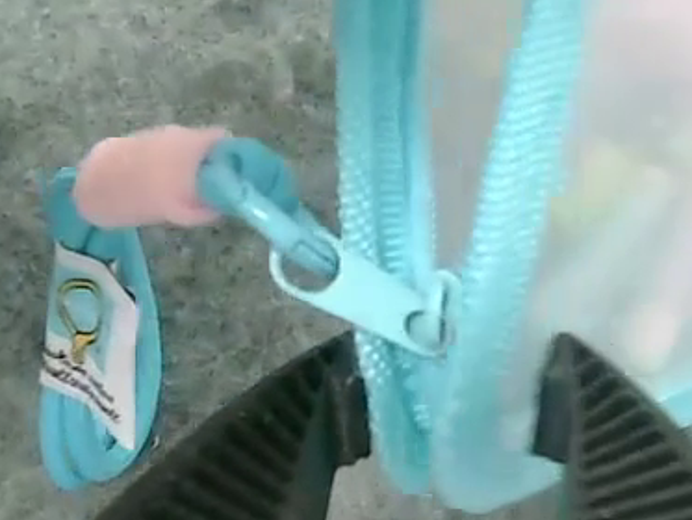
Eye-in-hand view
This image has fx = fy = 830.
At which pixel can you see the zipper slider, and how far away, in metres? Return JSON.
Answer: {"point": [397, 307], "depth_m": 0.117}
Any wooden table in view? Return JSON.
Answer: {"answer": false}
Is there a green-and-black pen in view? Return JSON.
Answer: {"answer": false}
